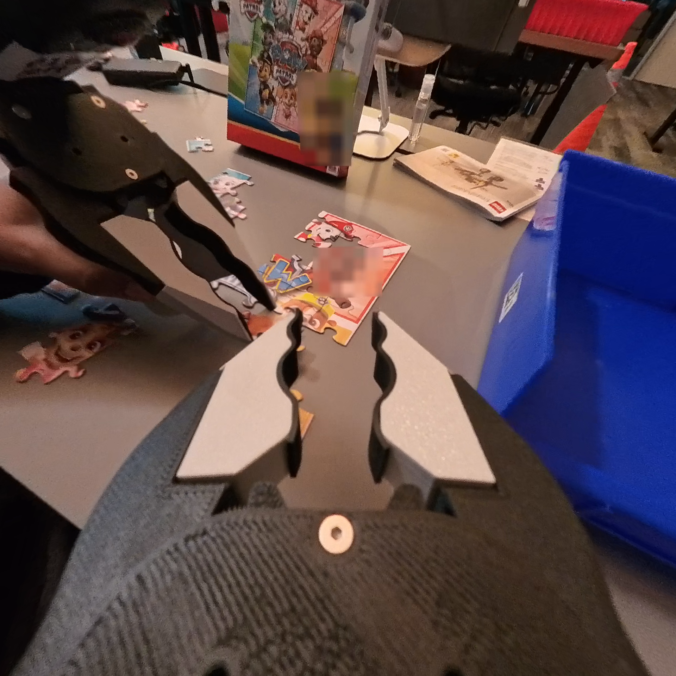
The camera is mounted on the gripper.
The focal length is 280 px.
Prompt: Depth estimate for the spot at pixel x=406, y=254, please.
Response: About 31.7 centimeters.

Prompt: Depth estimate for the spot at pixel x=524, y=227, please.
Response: About 37.6 centimeters.

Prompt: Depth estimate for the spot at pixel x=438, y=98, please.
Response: About 171.6 centimeters.

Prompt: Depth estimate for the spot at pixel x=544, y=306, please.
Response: About 14.2 centimeters.

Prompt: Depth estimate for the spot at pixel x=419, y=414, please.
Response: About 7.8 centimeters.

